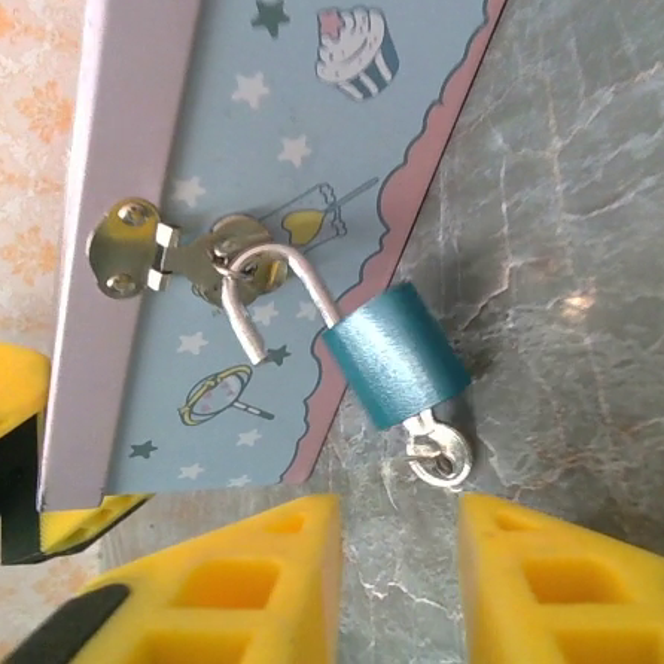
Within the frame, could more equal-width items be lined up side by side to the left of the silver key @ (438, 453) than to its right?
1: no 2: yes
2
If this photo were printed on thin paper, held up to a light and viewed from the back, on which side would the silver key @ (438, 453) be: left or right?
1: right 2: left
2
